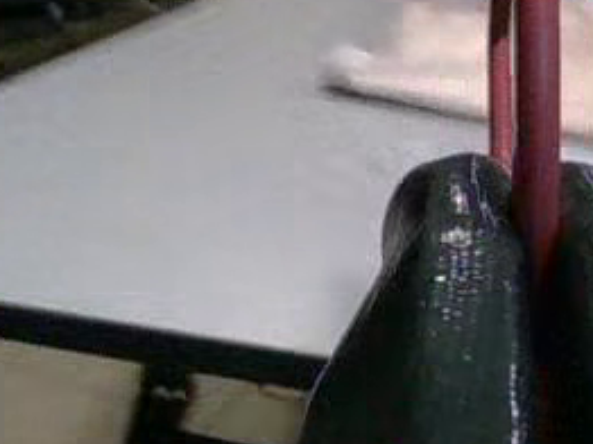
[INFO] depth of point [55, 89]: 602 mm
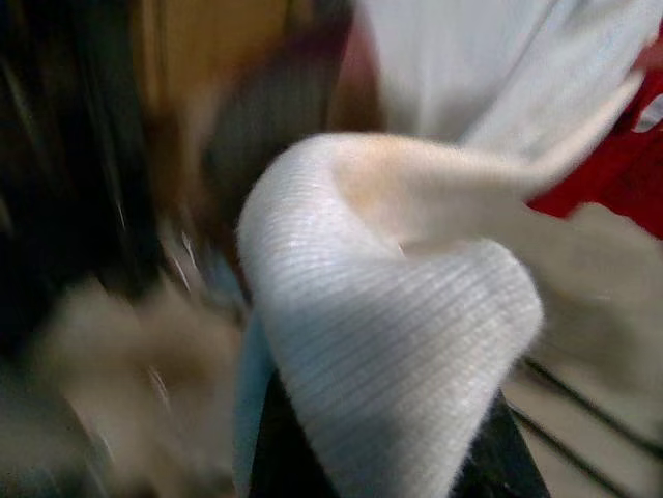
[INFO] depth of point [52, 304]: 817 mm
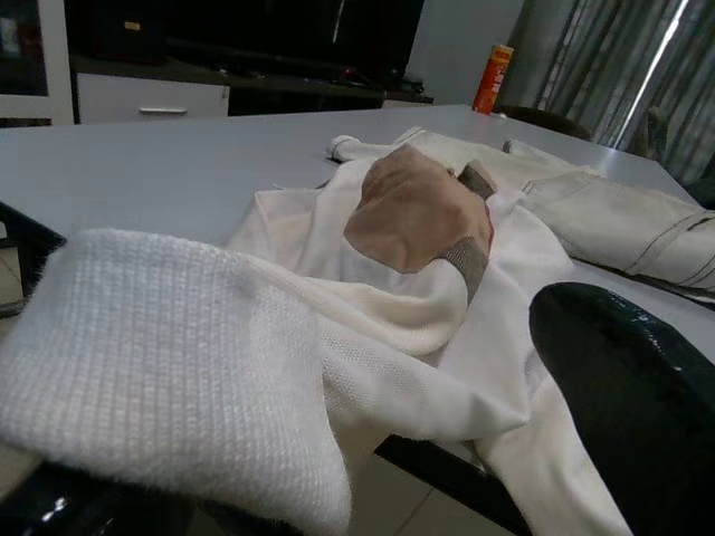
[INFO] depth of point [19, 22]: 1066 mm
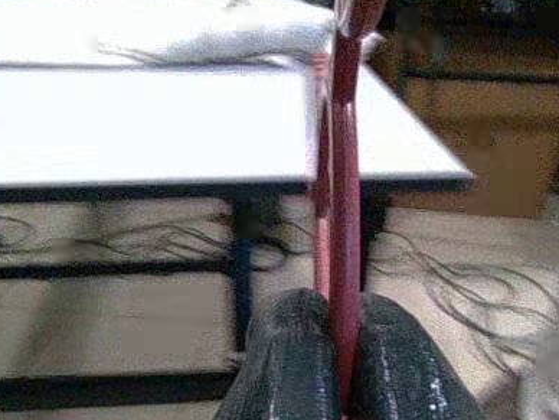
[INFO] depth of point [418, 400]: 64 mm
